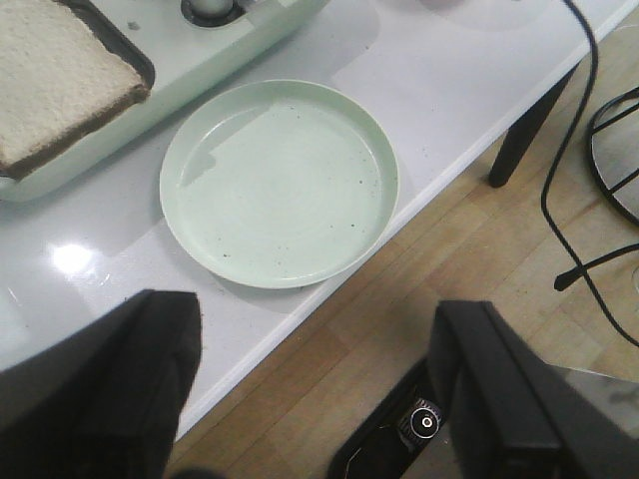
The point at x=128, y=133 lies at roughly 15 in from the camera.
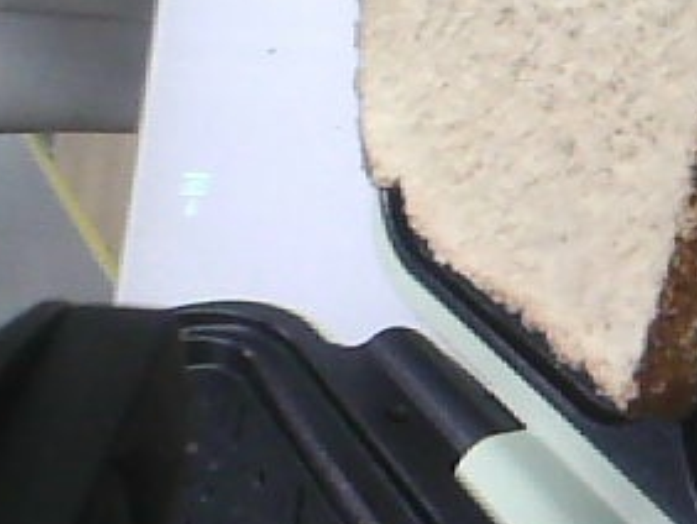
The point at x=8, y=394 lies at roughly 4 in from the camera.
